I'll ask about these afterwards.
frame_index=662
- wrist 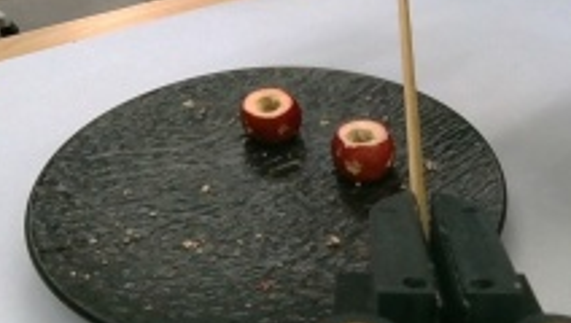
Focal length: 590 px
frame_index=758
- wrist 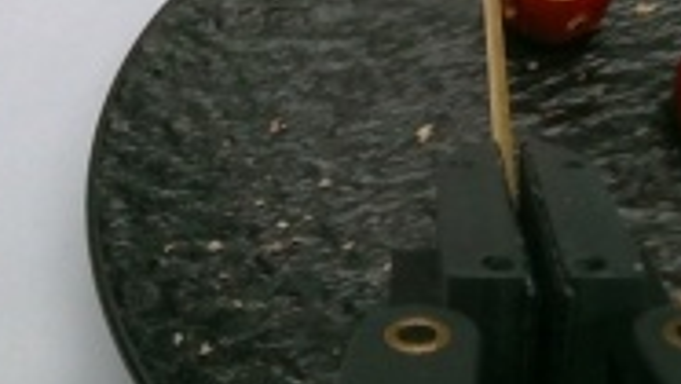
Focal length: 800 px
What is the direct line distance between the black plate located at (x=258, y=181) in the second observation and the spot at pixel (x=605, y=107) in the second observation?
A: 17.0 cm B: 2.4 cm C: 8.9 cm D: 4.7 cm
C

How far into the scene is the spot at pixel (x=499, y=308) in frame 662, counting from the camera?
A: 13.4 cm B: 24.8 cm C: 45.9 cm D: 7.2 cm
D

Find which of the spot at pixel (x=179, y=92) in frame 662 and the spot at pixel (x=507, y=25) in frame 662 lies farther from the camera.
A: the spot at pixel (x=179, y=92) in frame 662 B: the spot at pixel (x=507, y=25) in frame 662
B

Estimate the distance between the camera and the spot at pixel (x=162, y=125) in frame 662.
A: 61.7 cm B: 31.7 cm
B

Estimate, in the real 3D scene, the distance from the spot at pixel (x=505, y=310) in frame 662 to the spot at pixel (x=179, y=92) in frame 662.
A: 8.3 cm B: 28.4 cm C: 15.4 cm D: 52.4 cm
B

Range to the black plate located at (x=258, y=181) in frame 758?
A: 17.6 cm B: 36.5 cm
A

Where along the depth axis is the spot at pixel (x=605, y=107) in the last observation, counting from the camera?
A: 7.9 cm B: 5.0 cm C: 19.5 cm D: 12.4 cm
C

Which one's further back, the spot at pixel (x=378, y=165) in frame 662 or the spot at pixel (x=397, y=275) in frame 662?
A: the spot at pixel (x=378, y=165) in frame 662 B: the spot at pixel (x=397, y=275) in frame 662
A

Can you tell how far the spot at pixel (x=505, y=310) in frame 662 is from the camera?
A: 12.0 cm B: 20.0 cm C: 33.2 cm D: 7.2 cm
D

